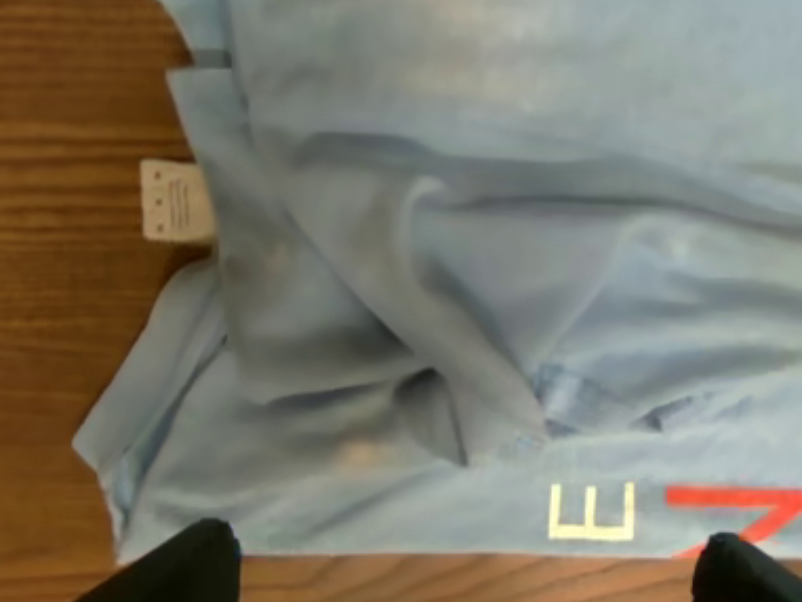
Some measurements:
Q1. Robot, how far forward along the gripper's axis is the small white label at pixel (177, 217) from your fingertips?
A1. Approximately 0.144 m

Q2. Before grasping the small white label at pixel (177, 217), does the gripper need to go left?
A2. Yes

